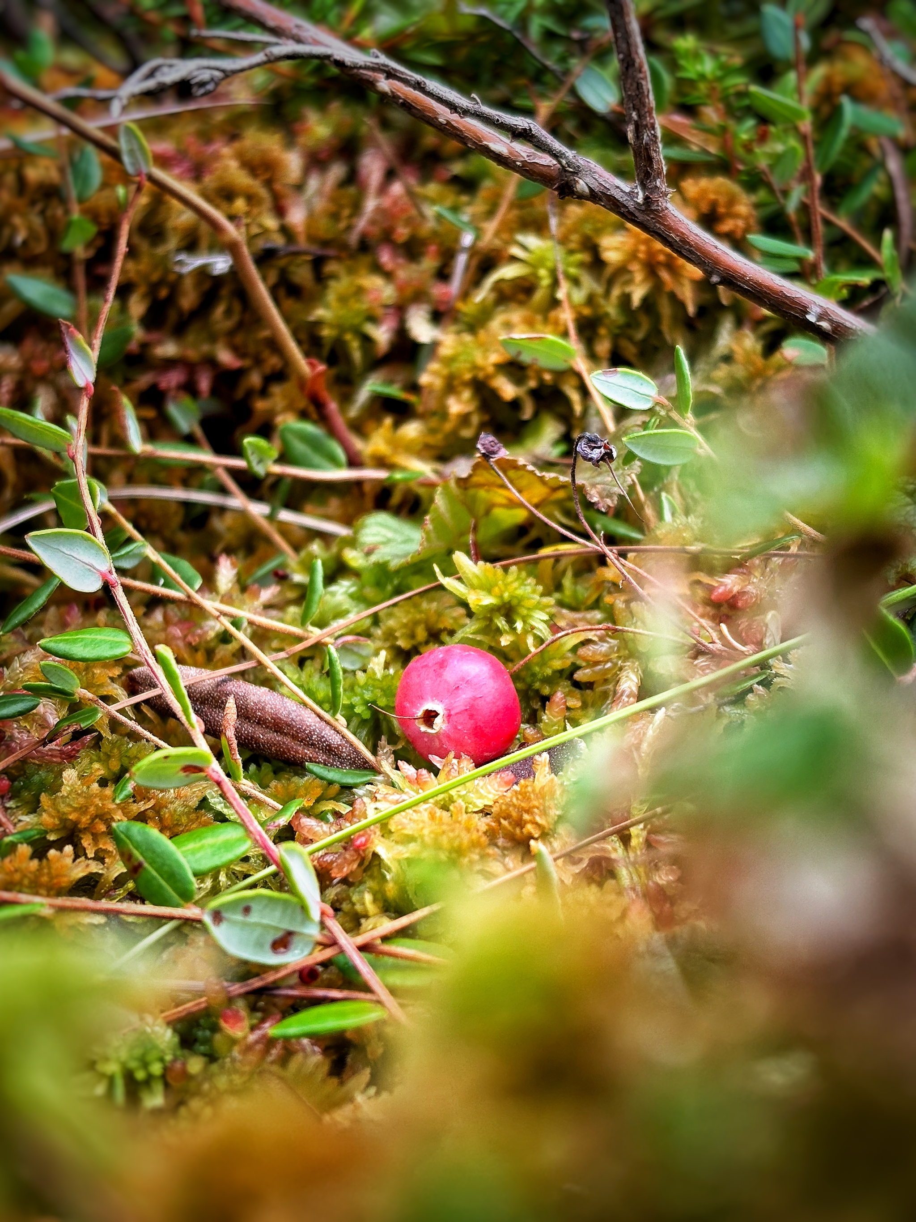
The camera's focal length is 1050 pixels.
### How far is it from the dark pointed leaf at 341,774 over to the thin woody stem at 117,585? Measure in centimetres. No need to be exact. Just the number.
3

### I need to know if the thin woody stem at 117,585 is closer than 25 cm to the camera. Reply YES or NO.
YES

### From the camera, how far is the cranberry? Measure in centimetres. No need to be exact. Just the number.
10

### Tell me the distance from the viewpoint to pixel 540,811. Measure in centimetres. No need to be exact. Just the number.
10

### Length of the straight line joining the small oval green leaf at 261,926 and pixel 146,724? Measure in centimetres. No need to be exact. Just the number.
4

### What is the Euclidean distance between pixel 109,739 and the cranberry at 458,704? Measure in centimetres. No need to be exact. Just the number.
4

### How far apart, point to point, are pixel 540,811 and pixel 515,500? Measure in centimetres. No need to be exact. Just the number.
4

